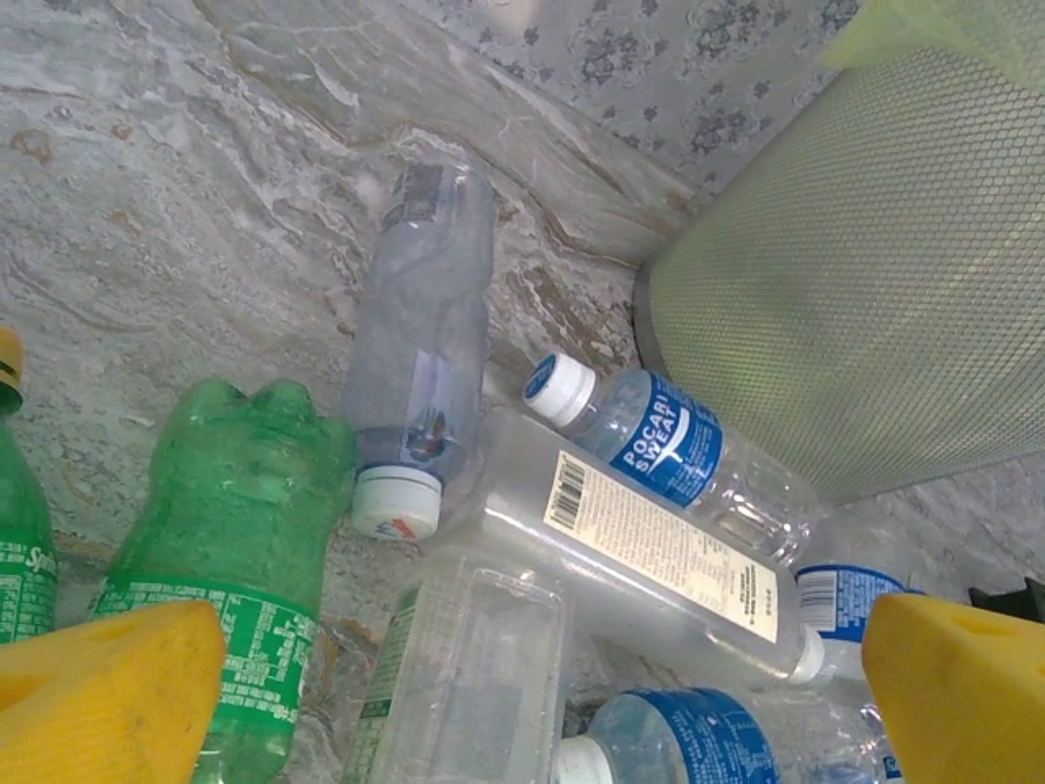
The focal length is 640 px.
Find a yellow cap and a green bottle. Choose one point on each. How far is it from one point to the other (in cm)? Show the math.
Yellow cap: at (8, 342), depth ≈ 18.3 cm
Green bottle: at (249, 472), depth ≈ 18.5 cm
Offset across the image ≈ 7.8 cm
Depth offset = 18.5 − 18.3 = 0.2 cm
Total distance = √(offset across the image² + depth offset²) = √(7.8² + 0.2²) = 7.8 cm
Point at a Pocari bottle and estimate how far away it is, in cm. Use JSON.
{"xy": [629, 417], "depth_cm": 28.8}
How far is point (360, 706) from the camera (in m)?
0.23
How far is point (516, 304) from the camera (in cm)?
35.9
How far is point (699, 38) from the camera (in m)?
0.47
